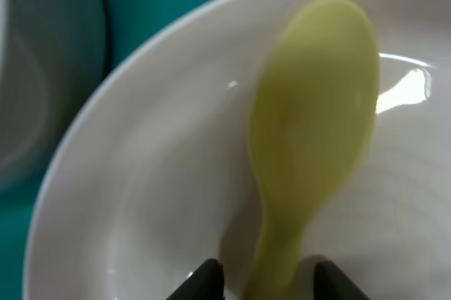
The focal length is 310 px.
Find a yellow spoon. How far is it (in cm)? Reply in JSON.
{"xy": [313, 109], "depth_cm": 8.6}
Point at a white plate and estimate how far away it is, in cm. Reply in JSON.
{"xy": [446, 229], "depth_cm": 9.3}
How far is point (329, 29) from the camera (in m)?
0.081
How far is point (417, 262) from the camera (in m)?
0.096
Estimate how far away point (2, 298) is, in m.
0.115
